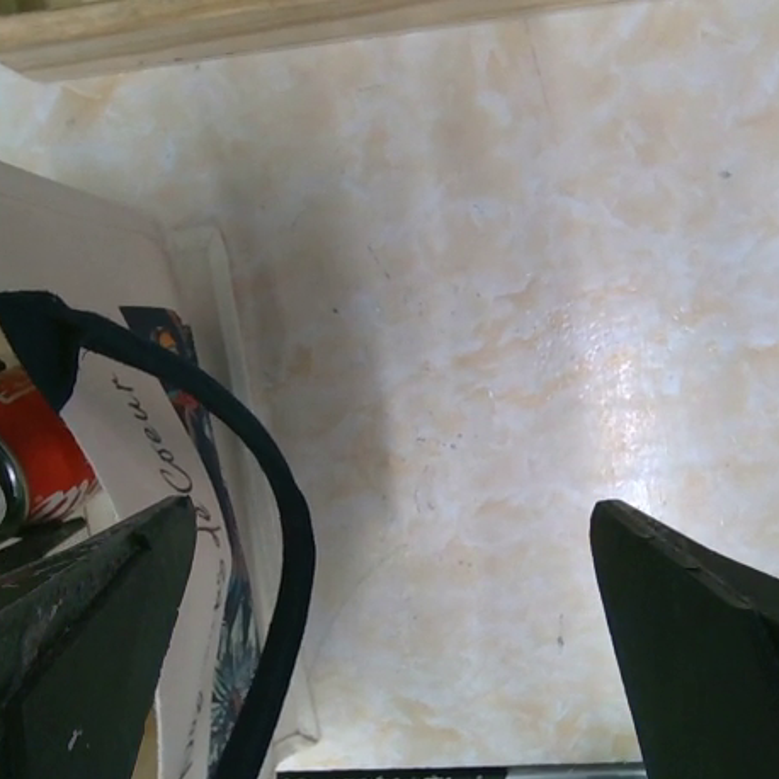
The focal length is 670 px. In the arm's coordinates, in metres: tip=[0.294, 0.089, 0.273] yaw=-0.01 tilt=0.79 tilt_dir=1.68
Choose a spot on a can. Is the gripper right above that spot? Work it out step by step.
Can: at (28, 451)
Where the gripper would land: (448, 408)
Error right in the picture ≈ -0.139 m
Error up in the picture ≈ -0.001 m
Picture right, in the arm's axes = (cos(yaw), sin(yaw)) = (cos(-0.01), sin(-0.01)) = (1.000, -0.010)
Picture up, in the arm's axes = (-sin(yaw), cos(yaw)) = (0.010, 1.000)
Move = error right × picture right + error up × picture up = -0.139 × (1.000, -0.010) + (-0.001) × (0.010, 1.000) = (-0.139, 0.000) m
Target = tip + move = (0.294, 0.089) + (-0.139, 0.000) = (0.155, 0.089) m
Distance to move = √((-0.139)² + 0.000²) = 0.139 m
Lined up (within 0.02 m)? 0.139 ≥ 0.02, so no
